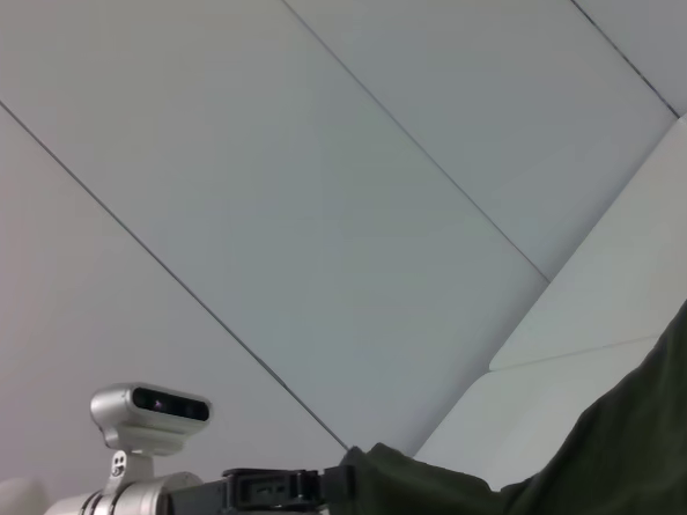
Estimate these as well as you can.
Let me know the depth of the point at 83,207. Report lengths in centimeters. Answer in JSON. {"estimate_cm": 87.4}
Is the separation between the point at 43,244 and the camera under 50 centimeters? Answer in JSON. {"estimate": false}
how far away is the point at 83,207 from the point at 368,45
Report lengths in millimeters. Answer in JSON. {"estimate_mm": 472}
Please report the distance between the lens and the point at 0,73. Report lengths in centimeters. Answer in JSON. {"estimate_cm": 87.7}
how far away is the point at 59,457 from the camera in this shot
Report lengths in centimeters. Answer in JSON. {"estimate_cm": 80.5}
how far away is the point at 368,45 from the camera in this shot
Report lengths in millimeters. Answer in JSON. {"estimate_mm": 1051}
